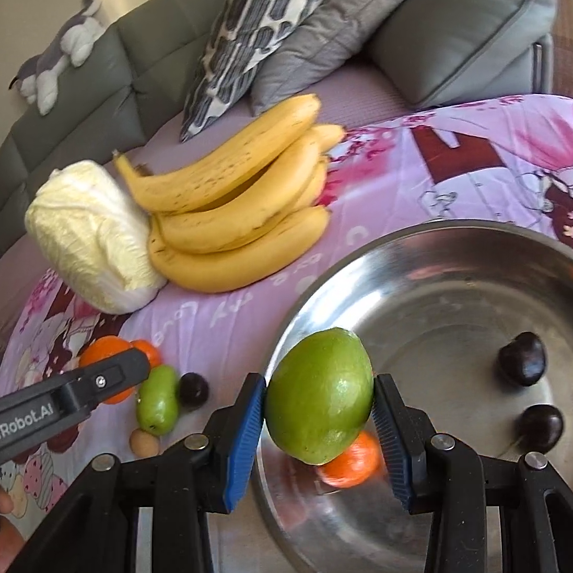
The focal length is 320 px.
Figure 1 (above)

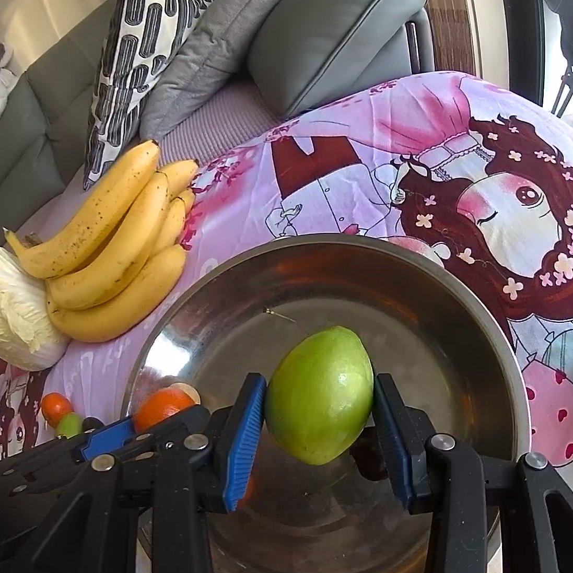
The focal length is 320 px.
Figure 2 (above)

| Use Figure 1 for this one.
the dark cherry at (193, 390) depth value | 8.5 inches. |
